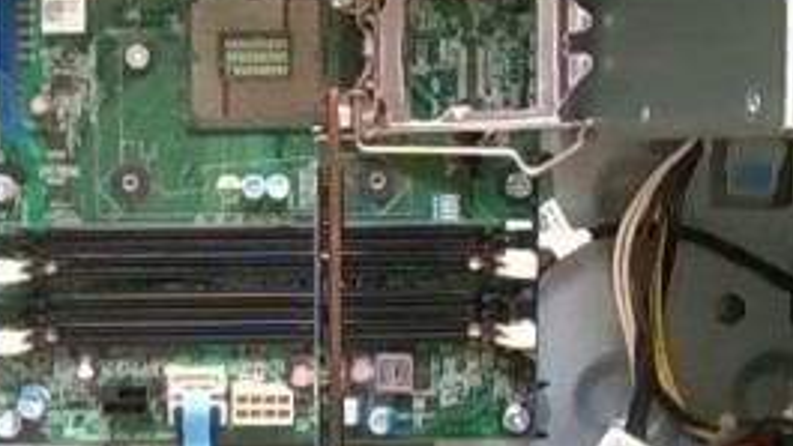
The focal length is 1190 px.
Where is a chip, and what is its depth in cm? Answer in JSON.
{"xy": [252, 40], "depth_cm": 35.6}
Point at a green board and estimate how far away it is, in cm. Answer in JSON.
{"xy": [178, 40], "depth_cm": 35.7}
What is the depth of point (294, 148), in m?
0.361
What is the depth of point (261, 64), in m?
0.357
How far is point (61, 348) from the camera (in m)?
0.364
